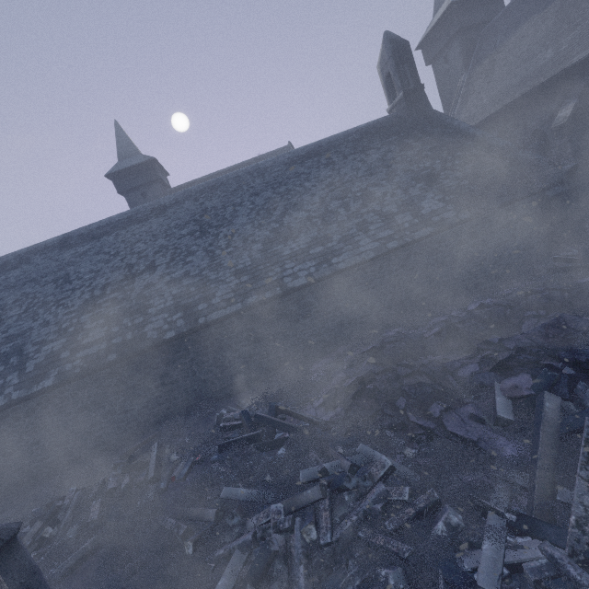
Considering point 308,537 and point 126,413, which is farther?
point 126,413

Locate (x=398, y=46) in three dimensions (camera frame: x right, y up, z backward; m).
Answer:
(5.50, 13.17, -15.63)

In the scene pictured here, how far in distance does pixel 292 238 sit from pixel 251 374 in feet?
18.0

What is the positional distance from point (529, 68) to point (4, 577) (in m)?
24.7

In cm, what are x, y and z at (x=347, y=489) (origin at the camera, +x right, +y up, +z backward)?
(79, -289, -438)

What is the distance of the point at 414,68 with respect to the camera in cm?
1588

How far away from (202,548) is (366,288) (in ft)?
28.3

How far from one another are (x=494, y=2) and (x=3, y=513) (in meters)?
36.8

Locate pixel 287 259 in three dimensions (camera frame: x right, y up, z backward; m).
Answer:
(-0.26, 1.36, -11.29)

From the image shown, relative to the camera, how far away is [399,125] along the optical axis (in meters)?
15.8

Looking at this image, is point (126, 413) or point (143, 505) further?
point (126, 413)

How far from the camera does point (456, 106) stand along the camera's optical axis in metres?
21.3

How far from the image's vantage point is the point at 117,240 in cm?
1432

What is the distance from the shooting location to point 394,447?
518 cm

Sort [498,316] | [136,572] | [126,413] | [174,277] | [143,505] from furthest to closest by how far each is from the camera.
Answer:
[174,277] → [126,413] → [498,316] → [143,505] → [136,572]

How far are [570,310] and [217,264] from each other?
35.7 ft

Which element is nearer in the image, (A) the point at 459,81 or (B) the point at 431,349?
(B) the point at 431,349

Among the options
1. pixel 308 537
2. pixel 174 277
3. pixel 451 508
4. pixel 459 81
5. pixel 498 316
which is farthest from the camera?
pixel 459 81

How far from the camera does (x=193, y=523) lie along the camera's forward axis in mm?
5484

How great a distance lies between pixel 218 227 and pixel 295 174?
487 cm

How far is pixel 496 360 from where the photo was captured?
6.21 metres

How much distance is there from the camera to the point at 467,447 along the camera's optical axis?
15.1 ft

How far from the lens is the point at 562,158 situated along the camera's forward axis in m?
11.3
